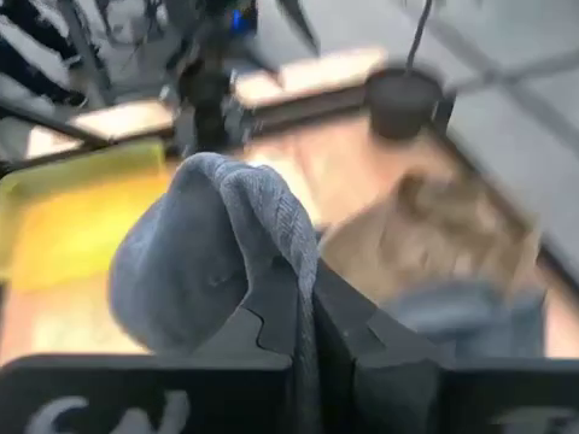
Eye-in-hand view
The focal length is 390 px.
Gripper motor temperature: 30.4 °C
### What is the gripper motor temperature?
The gripper motor temperature is 30.4 °C.

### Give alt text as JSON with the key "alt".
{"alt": "Wrist camera view of a black gripper holding a grey cloth above a cluttered table"}

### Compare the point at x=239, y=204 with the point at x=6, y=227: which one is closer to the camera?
the point at x=239, y=204

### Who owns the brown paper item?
I can't tell from the photo who owns it.

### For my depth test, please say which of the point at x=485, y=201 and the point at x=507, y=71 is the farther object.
the point at x=507, y=71

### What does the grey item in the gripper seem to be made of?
It seems to be made of soft fabric.

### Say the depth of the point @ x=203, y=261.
13.7 centimeters

